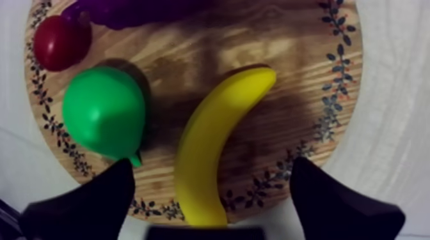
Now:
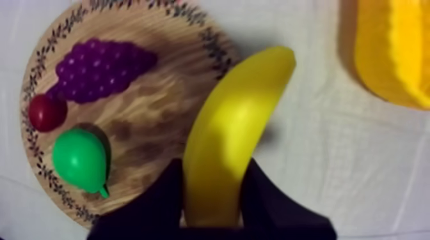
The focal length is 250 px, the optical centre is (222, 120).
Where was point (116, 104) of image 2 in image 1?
[168, 35]
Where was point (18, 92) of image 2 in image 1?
[25, 17]
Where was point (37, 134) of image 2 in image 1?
[45, 73]
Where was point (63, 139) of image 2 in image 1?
[81, 81]
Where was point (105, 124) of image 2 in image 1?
[148, 62]
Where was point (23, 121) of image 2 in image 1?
[28, 56]
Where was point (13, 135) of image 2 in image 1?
[15, 74]
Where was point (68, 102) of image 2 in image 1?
[95, 28]
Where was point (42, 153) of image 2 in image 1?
[50, 100]
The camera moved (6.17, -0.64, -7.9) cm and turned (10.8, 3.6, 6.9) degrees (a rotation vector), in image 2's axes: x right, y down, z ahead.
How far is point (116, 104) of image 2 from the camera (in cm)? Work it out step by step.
In image 1: (168, 35)
Lens distortion: too large to triangulate
Depth by eye ≈ 26.5 cm
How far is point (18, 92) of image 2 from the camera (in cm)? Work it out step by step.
In image 1: (25, 17)
Lens distortion: too large to triangulate
Depth by eye ≈ 26.3 cm
